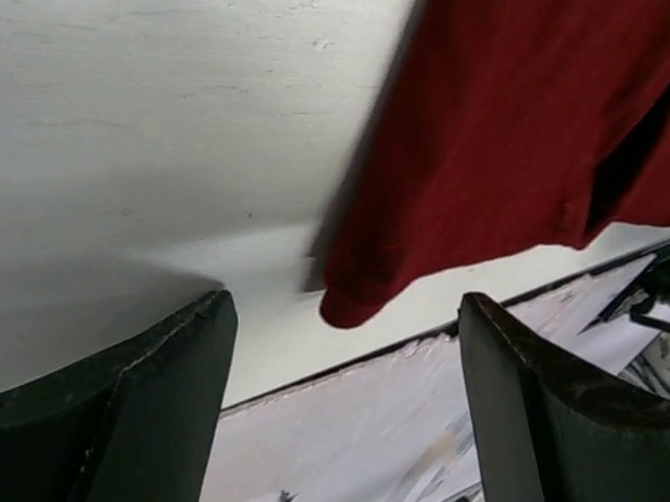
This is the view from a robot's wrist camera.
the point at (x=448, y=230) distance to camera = 0.182 meters.
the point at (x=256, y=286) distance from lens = 0.160 meters.
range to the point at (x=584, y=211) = 0.223 meters.
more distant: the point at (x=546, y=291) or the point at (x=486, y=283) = The point at (x=546, y=291).
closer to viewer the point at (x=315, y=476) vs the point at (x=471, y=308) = The point at (x=471, y=308).
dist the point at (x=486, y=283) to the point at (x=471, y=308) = 0.132 meters.
